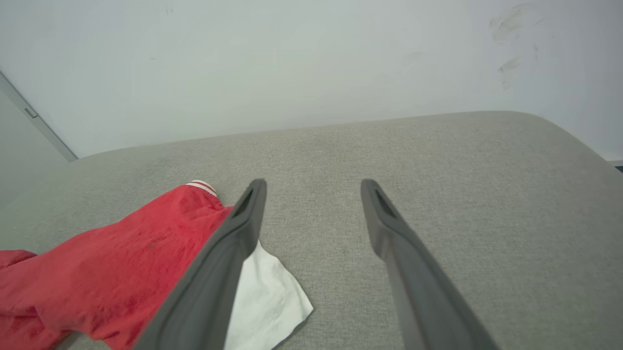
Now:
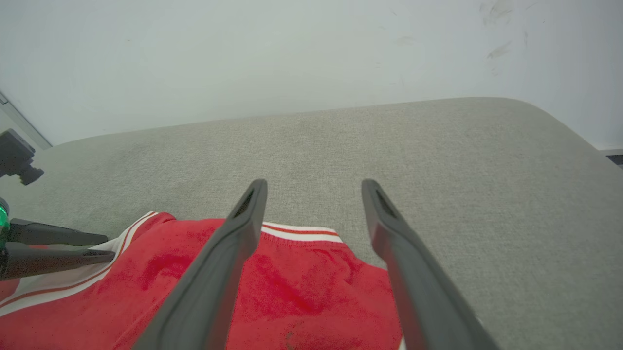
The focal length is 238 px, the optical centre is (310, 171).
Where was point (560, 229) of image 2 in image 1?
[571, 243]
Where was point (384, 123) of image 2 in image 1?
[397, 138]
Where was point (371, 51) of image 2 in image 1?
[382, 67]
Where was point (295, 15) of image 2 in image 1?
[310, 35]
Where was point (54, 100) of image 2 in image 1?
[80, 114]
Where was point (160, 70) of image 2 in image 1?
[182, 87]
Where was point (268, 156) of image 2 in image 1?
[287, 170]
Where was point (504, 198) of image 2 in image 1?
[516, 212]
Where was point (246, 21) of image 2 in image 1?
[263, 41]
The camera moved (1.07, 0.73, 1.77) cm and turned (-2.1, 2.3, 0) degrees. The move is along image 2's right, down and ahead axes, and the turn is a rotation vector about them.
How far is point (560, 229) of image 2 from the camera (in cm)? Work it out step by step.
In image 1: (571, 243)
Lens distortion: too large to triangulate
Estimated depth ~ 20.6 cm
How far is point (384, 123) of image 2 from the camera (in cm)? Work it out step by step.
In image 1: (397, 138)
Lens distortion: small
Without the rotation = (397, 138) rotated by (2.1, -2.3, 0) degrees = (387, 130)
Disparity in y = 130 - 123 = 7 px, too small to triangulate
Estimated depth ~ 37.3 cm
